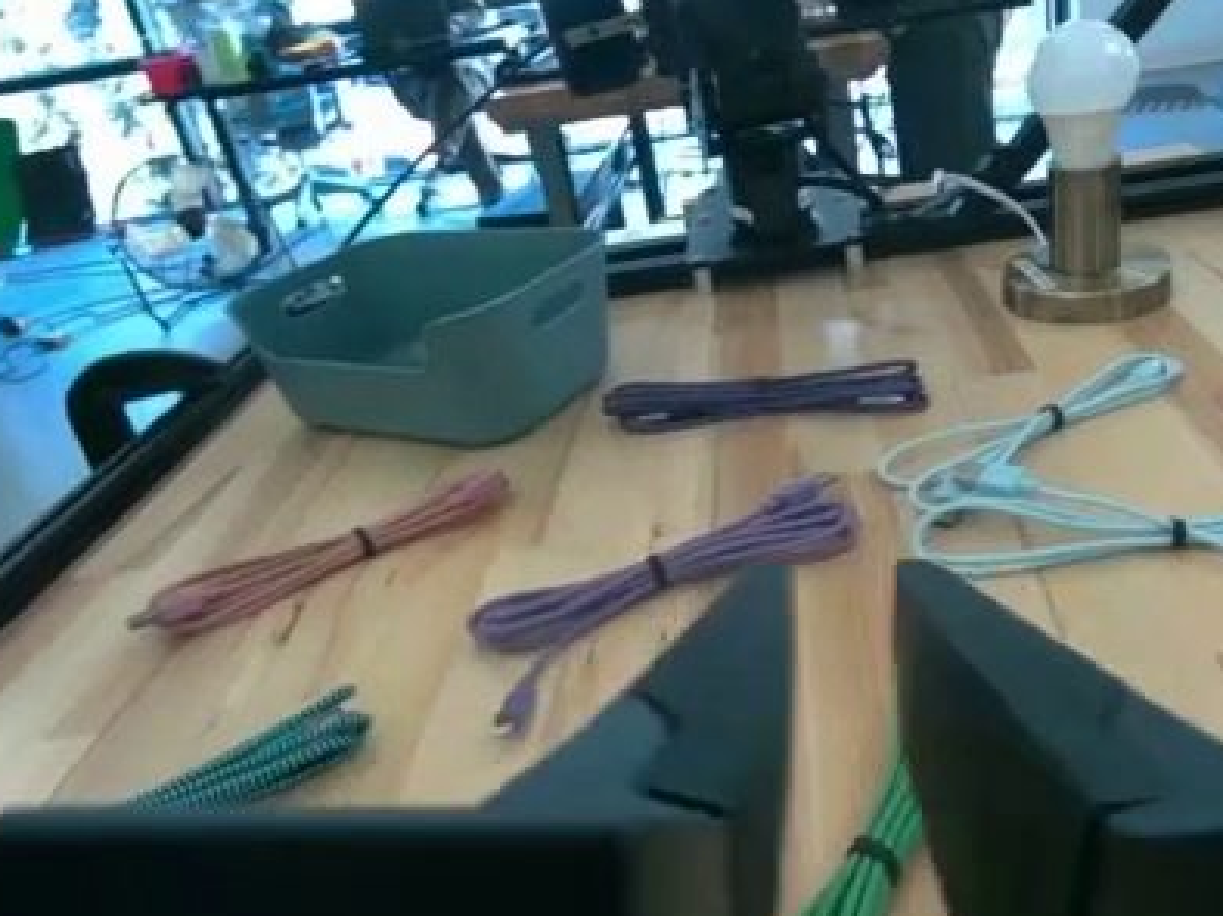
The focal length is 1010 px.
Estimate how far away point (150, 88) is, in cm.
371.2
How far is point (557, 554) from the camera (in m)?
0.430
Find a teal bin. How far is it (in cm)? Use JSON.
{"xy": [433, 336], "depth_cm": 49.8}
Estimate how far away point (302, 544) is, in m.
0.474
